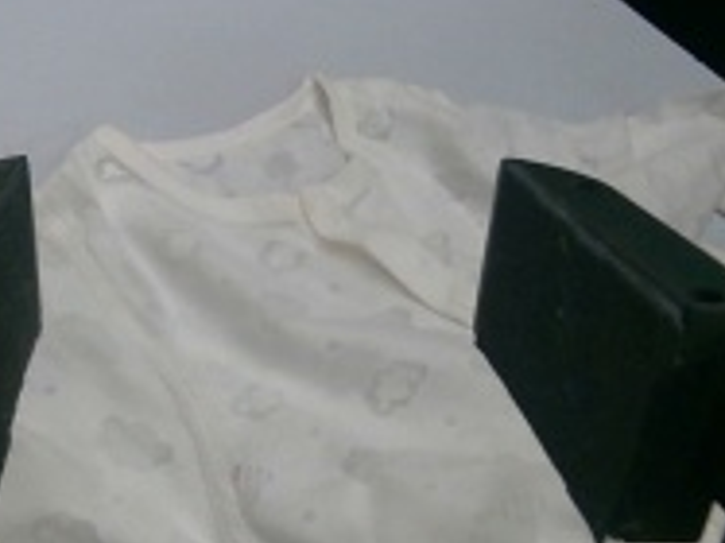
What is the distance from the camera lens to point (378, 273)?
0.309m

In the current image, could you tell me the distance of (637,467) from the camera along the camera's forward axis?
90mm

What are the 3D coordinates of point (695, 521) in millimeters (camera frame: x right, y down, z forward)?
(34, 26, 95)

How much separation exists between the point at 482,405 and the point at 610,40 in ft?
0.992

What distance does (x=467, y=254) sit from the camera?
33.8 cm

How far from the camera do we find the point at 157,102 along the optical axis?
1.053 feet

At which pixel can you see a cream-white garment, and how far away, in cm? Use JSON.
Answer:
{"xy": [296, 362], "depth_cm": 27.0}

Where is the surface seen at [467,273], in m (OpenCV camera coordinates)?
(0.038, 0.001, 0.331)

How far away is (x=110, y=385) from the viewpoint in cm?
23.5

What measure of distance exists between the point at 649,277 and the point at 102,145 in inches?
9.30

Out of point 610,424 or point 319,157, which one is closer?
point 610,424

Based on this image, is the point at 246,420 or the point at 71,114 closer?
the point at 246,420

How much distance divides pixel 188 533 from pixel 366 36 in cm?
27.1

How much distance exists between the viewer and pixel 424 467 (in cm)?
26.3

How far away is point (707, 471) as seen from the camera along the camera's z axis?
9.2 cm

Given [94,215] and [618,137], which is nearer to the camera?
[94,215]

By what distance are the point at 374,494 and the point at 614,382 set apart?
0.168m

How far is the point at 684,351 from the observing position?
0.085 m
